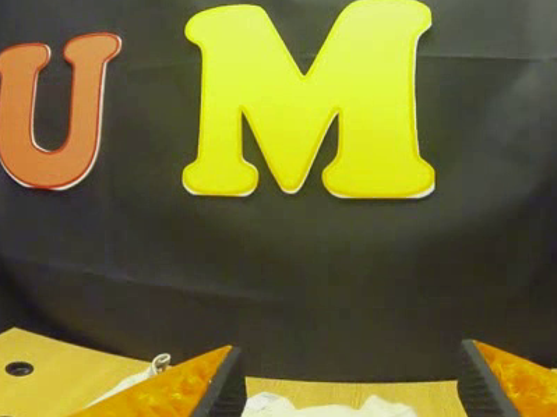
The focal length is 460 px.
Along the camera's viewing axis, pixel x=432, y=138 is 58 centimetres out.
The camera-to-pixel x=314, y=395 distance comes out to 68 centimetres.
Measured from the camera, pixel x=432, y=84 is 57 centimetres away.
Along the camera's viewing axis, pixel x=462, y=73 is 56 centimetres out.
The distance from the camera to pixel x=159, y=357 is 75 centimetres.
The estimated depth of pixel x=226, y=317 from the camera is 71 centimetres.
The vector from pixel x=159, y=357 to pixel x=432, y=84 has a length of 68 centimetres.
